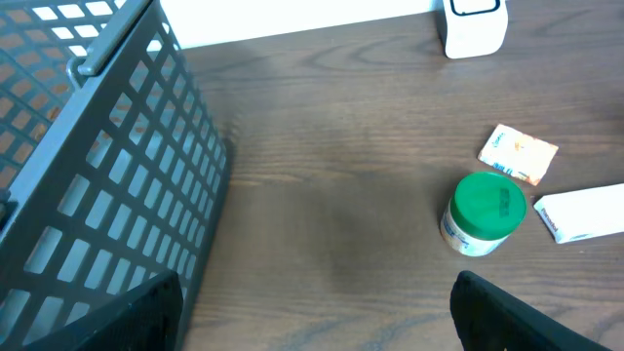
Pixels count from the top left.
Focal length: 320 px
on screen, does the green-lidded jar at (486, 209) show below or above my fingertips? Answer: above
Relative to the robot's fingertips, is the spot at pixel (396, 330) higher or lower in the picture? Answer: lower
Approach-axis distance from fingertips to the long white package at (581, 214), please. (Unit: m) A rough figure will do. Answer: 0.22 m
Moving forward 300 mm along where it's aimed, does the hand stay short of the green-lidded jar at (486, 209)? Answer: no
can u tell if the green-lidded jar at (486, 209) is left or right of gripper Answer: right
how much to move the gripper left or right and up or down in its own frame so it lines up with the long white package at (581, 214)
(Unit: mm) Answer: right by 295 mm; down by 118 mm
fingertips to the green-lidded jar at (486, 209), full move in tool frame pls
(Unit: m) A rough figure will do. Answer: right by 0.17 m; down by 0.09 m; forward by 0.19 m
